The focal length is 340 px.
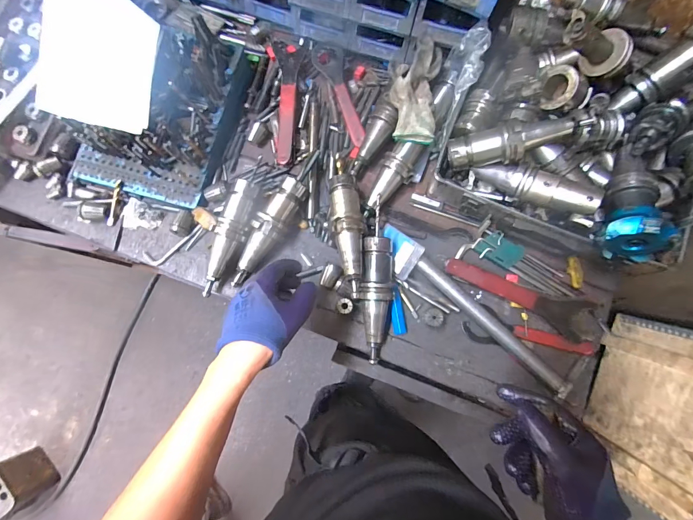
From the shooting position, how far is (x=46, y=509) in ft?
3.93

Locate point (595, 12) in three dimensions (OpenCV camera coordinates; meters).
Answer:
(0.355, -0.352, 0.481)

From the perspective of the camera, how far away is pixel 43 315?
4.361ft

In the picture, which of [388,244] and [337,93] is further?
[337,93]

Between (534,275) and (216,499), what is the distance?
1.27 meters

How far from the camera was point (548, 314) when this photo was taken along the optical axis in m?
0.54

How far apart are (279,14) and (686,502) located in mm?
1436

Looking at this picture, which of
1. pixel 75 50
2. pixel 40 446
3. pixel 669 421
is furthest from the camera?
pixel 40 446

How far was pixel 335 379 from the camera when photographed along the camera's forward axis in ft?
4.15

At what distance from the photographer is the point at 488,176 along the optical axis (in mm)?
516

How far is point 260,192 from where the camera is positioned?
0.57m

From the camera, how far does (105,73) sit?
1.617 feet

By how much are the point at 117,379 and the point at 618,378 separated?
174.6cm

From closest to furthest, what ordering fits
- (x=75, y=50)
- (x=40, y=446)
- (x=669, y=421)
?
(x=75, y=50), (x=669, y=421), (x=40, y=446)

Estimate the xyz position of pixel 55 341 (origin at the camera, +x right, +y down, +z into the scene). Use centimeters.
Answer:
(-114.0, 31.7, 132.0)

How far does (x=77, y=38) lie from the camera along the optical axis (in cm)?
47.3

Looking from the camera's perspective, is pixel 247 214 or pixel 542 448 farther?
pixel 247 214

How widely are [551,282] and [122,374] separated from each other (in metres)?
1.46

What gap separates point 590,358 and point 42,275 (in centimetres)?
177.2

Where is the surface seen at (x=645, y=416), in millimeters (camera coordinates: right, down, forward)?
(855, 447, 966)

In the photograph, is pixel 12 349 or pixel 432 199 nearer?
pixel 432 199

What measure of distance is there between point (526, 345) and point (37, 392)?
1.69 m

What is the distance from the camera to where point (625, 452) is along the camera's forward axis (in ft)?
3.23
